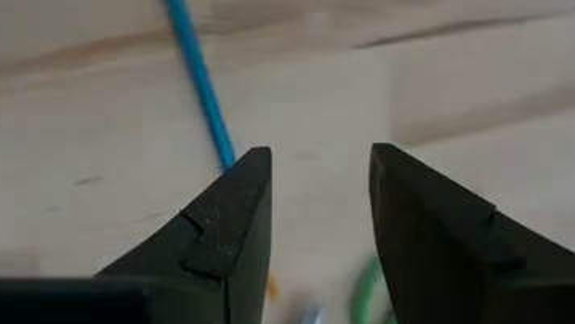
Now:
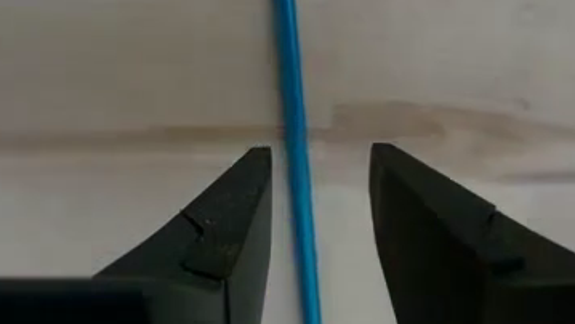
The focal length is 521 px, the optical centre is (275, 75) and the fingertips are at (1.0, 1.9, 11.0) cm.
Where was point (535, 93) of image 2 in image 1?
out of view
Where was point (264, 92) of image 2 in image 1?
[151, 3]
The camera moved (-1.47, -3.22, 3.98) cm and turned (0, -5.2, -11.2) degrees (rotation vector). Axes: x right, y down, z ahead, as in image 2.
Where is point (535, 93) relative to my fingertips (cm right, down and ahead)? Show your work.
Same point in image 1: out of view, so can't triangulate
Estimated depth ≈ 14.0 cm
Right of the camera = (x - centre x) × depth / focal length = (535 - 275) × 14.0 / 521 = 7.0 cm
Down from the camera = (y - centre y) × depth / focal length = (93 - 75) × 14.0 / 521 = 0.5 cm
From the fingertips = (right, down, depth) - fingertips = (7.0, 0.5, 14.0) - (1.0, 1.9, 11.0) = (6.0, -1.4, 3.0) cm
Would closing now pinch that exact spot? no
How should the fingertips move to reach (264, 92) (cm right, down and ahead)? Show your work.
Same point in image 1: (151, 3)
Lens distortion: small
Without the rotation = (151, 3) rotated by (0, 5.2, 11.2) degrees = (216, -14)
Disparity in y = -14 - 92 = -106 px
Pixels from centre = -14 - 75 = -89 px
Depth = (focal length × move down - pixels from centre × move ahead) / disparity = (521 × (-3.22) - (-89) × 3.98) / (-106) = (-1677.62 - (-354.22)) / (-106) = -1323.4 / (-106) = 12.5 cm
Right of the camera = (x - centre x) × depth / focal length = (264 - 275) × 12.5 / 521 = -0.3 cm
Down from the camera = (y - centre y) × depth / focal length = (92 - 75) × 12.5 / 521 = 0.4 cm
From the fingertips = (right, down, depth) - fingertips = (-0.3, 0.4, 12.5) - (1.0, 1.9, 11.0) = (-1.3, -1.5, 1.5) cm
Would closing now pinch that exact spot? no
